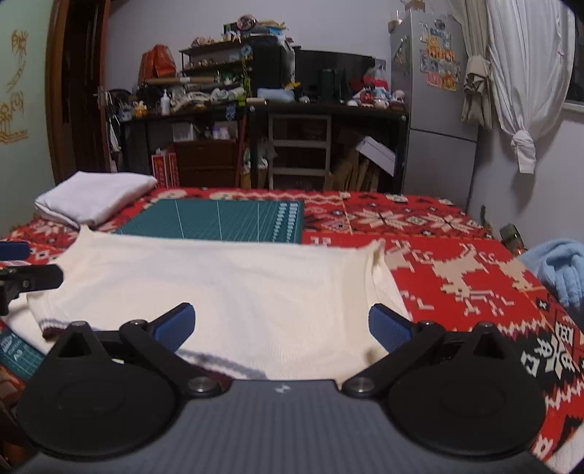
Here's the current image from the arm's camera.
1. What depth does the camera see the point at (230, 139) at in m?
1.71 meters
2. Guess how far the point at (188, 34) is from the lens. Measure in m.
1.65 meters
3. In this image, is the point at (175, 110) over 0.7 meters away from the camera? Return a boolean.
true
